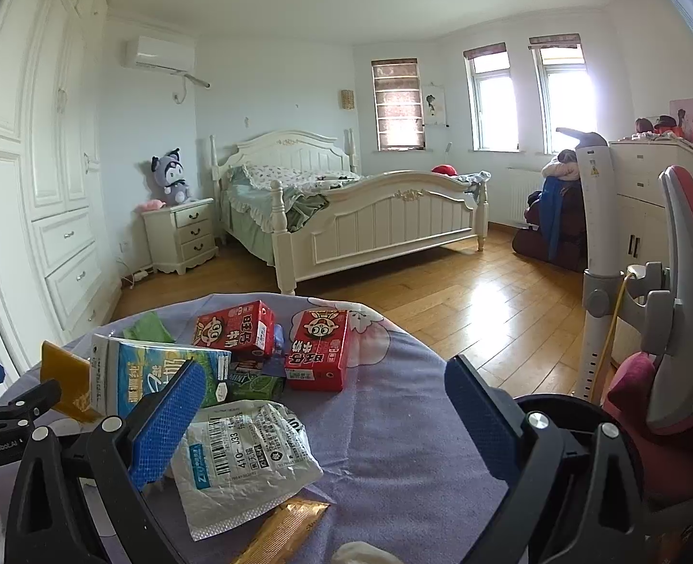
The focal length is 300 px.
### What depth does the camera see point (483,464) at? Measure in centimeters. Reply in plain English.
The z-distance from the camera to point (483,464) is 15.4 cm.

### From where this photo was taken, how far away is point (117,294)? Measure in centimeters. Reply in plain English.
In this image, the depth of point (117,294) is roughly 177.8 cm.

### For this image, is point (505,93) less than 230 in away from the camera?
yes

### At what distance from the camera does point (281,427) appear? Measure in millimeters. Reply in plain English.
The estimated depth of point (281,427) from the camera is 173 mm.

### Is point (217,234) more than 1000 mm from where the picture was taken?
yes

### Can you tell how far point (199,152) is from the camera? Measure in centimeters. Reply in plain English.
Measured from the camera, point (199,152) is 272.7 cm away.

